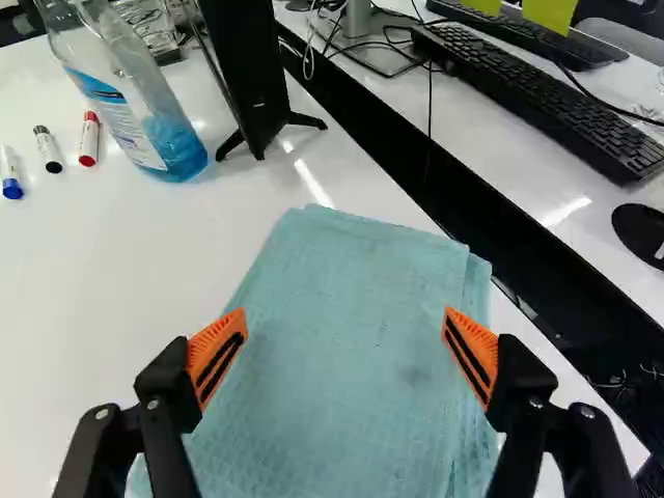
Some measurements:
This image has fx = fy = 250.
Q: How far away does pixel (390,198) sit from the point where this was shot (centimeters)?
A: 28.2 cm
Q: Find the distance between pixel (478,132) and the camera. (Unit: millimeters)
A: 338 mm
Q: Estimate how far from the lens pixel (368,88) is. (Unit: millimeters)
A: 398 mm
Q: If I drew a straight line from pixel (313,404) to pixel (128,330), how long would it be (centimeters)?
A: 17.0 cm
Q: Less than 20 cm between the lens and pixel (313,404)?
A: yep
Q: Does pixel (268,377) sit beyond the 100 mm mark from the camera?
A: yep
